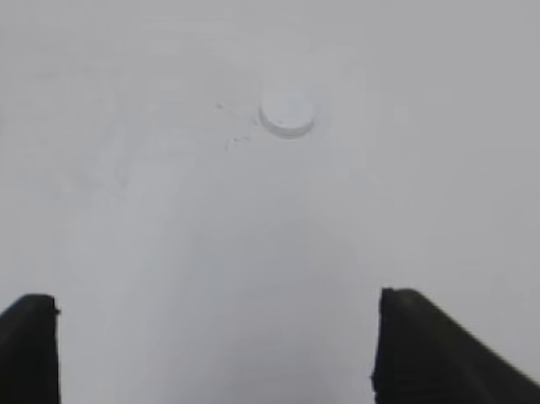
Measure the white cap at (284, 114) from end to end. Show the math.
Physical size ≈ 4.1 cm
Edge pixels: (260, 113), (316, 117)
Size in the image = √((316 − 260)² + (117 − 113)²) = 56 px
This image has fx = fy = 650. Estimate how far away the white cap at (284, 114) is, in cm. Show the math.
Distance from the camera = focal length × physical size ÷ size in the image = 650 × 4.1 ÷ 56 = 47.6 cm
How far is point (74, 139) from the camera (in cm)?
45.5
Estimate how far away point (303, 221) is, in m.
0.43
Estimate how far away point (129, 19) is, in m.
0.53
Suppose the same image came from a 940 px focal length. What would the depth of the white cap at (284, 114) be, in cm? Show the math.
Distance from the camera = focal length × physical size ÷ size in the image = 940 × 4.1 ÷ 56 = 68.8 cm
